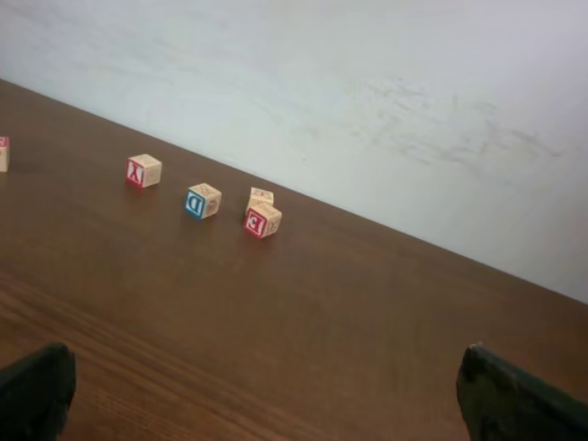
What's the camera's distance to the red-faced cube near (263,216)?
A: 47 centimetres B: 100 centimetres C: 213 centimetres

A: 47 centimetres

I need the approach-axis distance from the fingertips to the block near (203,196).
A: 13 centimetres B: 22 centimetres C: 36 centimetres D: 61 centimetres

C: 36 centimetres

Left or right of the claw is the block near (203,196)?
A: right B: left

B: left

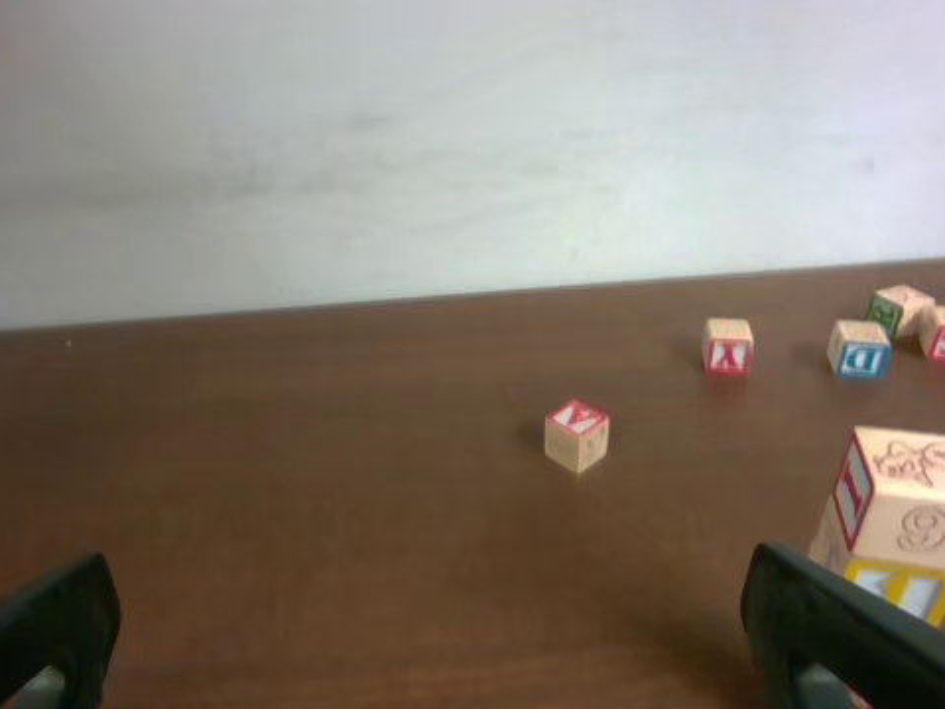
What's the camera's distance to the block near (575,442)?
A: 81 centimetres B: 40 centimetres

B: 40 centimetres

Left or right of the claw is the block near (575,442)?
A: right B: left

A: right

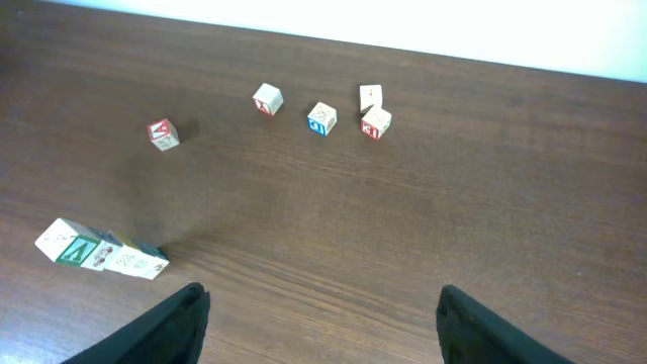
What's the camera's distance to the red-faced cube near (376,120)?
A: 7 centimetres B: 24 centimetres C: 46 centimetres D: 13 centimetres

C: 46 centimetres

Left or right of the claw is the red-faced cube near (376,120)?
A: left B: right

B: right

